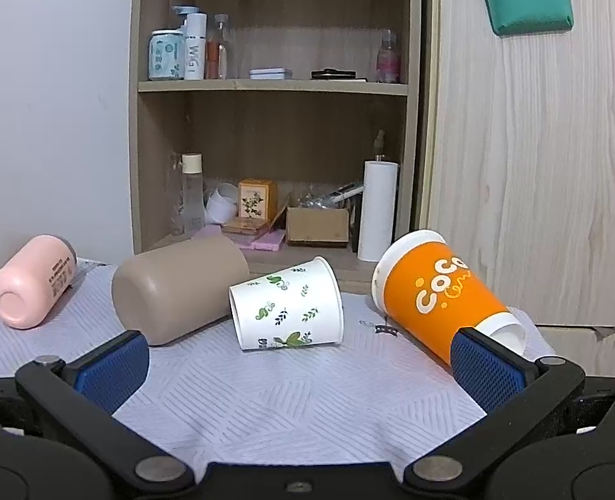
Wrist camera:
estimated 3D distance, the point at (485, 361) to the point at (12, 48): 1516 millimetres
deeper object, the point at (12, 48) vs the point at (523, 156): the point at (12, 48)
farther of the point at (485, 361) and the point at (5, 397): the point at (485, 361)
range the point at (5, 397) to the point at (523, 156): 718 millimetres
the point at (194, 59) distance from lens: 780 millimetres
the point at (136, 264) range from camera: 361 millimetres
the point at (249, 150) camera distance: 1053 millimetres
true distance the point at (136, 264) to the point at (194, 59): 554 millimetres
